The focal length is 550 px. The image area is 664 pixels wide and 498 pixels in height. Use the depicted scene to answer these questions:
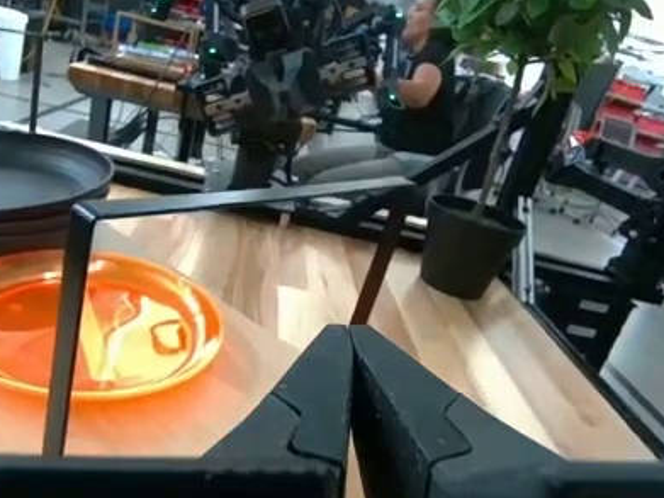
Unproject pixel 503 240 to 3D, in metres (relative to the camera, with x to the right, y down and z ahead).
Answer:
(0.196, -0.010, 0.641)

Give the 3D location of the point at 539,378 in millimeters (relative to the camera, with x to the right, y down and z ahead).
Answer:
(197, 123, 533)

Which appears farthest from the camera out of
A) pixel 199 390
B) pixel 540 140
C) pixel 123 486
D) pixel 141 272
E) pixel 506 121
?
pixel 540 140

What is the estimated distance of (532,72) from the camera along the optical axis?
2.173ft

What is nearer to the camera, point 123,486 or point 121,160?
point 123,486

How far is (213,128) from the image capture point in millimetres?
585

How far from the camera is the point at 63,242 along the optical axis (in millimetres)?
384

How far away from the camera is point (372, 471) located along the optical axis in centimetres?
8.3

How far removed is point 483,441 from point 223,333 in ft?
0.998

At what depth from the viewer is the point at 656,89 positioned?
14.628ft

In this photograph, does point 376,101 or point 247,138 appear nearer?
point 247,138

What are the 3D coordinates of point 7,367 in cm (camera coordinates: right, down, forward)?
(-16.8, 6.1, 27.4)

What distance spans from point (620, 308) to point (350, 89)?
55.3cm

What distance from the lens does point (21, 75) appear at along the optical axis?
4.637 m

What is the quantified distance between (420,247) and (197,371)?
0.527 m

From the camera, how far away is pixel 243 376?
33.0cm

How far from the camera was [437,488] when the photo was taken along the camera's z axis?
0.058 metres

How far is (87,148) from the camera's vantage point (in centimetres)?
45.6

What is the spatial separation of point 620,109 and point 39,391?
5.084 m

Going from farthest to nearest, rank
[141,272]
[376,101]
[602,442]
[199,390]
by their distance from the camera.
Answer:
[376,101] → [602,442] → [141,272] → [199,390]

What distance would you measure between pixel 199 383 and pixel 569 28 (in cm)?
46.3

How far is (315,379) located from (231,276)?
493 mm
